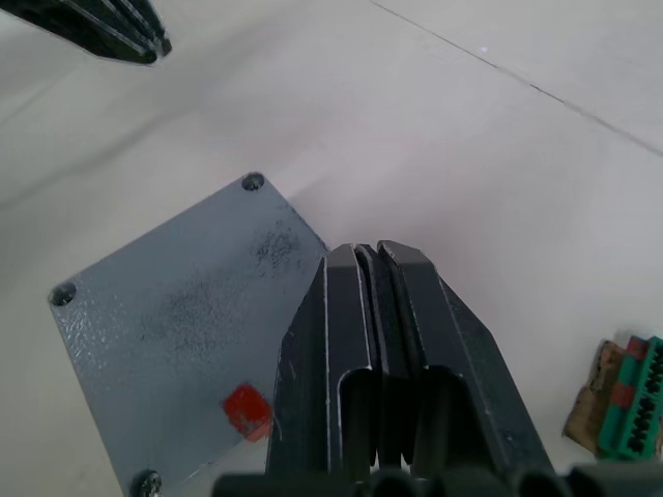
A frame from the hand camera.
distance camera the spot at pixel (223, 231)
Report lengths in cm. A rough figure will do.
13

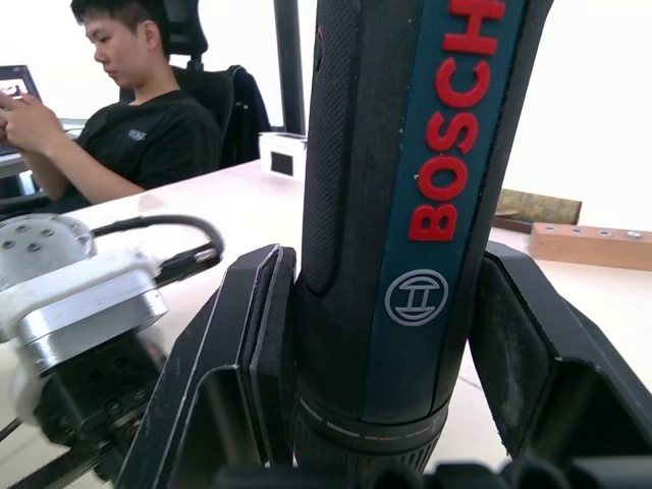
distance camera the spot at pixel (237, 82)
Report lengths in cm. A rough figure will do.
107

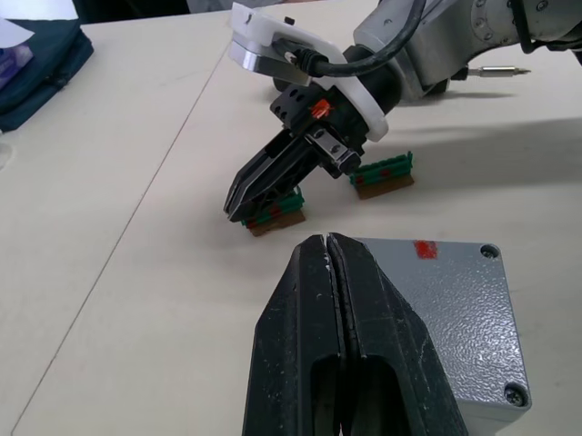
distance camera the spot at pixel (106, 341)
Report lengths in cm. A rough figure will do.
24

